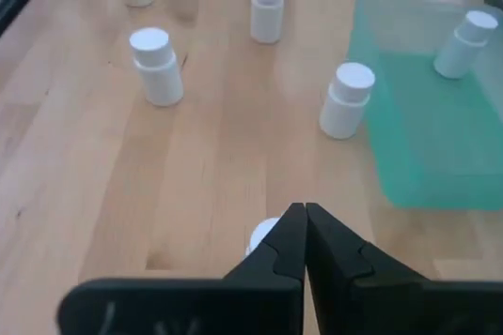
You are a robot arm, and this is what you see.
Between the teal basket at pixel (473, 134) and the cap at pixel (149, 38), which sits closer to the tool tip? Answer in JSON.
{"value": "cap"}

How far should the end effector advance along its axis to be level with the bottle at pixel (352, 84), in cm? Answer in JSON.
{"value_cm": 17.9}

Should the jaws be shifted right to match up with the bottle at pixel (352, 84)? Answer in JSON.
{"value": true}

According to the camera on the gripper, do we move up or down to point at the bottle at pixel (352, 84)? Answer in JSON.
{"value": "up"}

